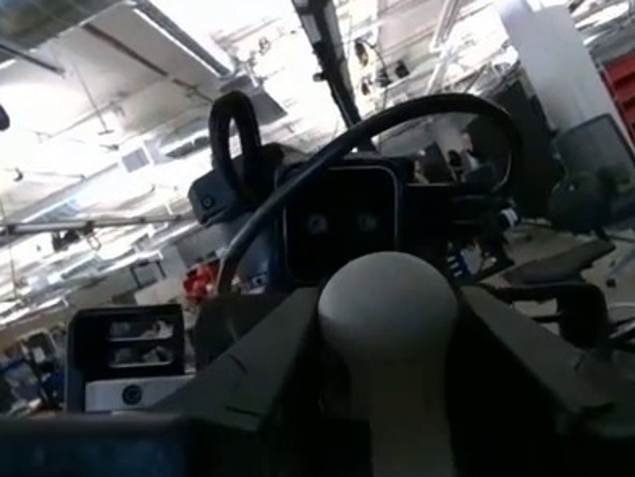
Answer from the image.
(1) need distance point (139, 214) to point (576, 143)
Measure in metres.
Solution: The real-world distance between point (139, 214) and point (576, 143) is approximately 4.25m.
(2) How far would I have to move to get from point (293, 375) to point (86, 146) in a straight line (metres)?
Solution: The estimated distance from point (86, 146) to point (293, 375) is 5.41m.
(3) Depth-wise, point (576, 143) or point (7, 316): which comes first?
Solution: Between point (576, 143) and point (7, 316), the one that comes first in depth is point (576, 143).
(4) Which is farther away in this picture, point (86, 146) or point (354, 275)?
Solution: Out of point (86, 146) and point (354, 275), the one further from the camera is point (86, 146).
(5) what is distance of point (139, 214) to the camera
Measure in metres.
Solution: Point (139, 214) is at a depth of 5.62m.
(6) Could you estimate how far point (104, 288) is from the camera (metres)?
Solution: Measured from the camera, point (104, 288) is 5.42m away.
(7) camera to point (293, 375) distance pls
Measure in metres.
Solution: The depth at point (293, 375) is 0.07m.
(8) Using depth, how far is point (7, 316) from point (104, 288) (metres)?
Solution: Going straight from point (7, 316) to point (104, 288) covers 0.86m.
